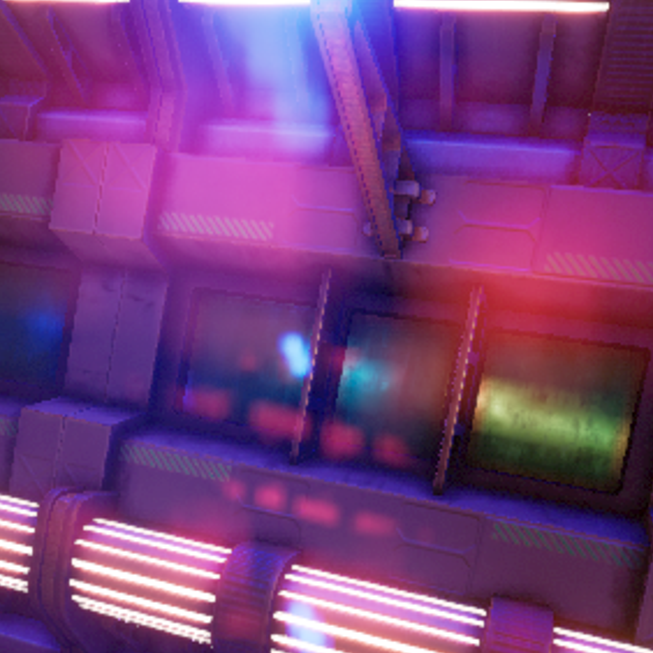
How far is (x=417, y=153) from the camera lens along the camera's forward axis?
612 centimetres

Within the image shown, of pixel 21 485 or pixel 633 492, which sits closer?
pixel 633 492

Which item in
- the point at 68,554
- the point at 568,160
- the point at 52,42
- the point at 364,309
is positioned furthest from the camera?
the point at 52,42

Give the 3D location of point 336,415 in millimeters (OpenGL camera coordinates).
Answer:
(86, -806, -6338)

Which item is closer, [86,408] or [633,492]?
[633,492]

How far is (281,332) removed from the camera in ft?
21.6

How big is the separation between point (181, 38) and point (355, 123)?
2528 mm

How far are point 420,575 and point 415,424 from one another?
135 centimetres

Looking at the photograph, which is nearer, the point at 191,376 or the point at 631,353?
the point at 631,353

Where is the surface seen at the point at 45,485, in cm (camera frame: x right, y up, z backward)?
(-236, -135, -598)

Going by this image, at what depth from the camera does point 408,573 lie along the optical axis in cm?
526

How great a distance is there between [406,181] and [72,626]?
13.8 feet

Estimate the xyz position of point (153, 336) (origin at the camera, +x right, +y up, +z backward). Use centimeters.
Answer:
(-152, -14, -657)

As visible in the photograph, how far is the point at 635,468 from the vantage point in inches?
217

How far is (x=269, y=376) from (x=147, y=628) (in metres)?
2.47

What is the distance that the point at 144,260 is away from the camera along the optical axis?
6465 mm

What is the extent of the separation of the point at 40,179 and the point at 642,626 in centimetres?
588

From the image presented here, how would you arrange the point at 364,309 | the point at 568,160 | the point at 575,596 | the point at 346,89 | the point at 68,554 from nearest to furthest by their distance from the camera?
the point at 346,89, the point at 575,596, the point at 68,554, the point at 568,160, the point at 364,309

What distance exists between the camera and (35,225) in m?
6.66

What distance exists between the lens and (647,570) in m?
4.80

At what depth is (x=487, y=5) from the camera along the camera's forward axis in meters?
5.51

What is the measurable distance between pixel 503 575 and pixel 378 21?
158 inches

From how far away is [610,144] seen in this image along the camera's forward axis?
18.6 ft
